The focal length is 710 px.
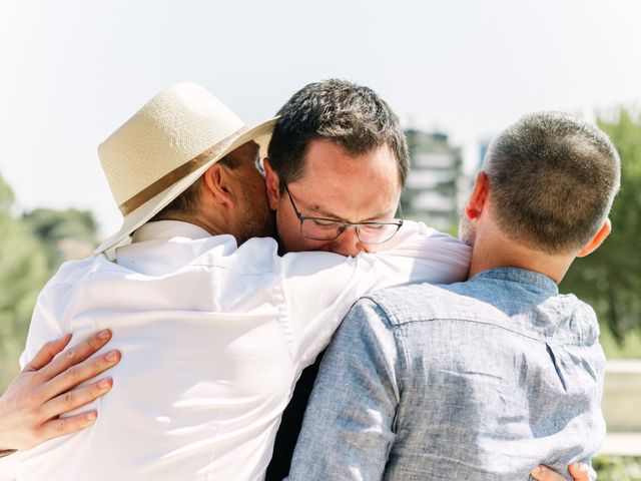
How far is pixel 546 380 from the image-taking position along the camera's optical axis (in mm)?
1778

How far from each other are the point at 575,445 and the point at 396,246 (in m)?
0.72

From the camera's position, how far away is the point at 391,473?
1.70 meters

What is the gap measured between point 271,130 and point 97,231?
7647cm

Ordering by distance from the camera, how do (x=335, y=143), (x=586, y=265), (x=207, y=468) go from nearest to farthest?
(x=207, y=468)
(x=335, y=143)
(x=586, y=265)

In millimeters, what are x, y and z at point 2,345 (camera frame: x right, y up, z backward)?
(-10488, -3452, -23484)

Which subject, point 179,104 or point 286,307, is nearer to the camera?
point 286,307

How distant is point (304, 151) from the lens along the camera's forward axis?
79.1 inches

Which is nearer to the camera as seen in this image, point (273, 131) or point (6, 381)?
point (273, 131)

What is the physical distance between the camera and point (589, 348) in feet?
6.50

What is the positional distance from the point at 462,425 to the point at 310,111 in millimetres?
931

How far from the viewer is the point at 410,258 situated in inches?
78.7

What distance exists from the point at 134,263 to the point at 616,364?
6073mm

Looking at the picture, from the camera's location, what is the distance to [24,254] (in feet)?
85.8

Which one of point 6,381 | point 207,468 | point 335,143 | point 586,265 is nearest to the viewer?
point 207,468

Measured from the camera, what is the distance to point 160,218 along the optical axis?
78.0 inches

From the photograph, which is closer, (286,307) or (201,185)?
(286,307)

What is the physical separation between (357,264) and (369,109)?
1.52ft

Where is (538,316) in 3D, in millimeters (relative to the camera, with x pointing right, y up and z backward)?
(569, -197, -1859)

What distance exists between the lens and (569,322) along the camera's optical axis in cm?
193

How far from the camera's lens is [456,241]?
6.81ft

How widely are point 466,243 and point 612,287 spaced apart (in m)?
18.5

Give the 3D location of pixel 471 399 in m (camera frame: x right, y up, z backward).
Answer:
(0.35, -0.37, -1.66)
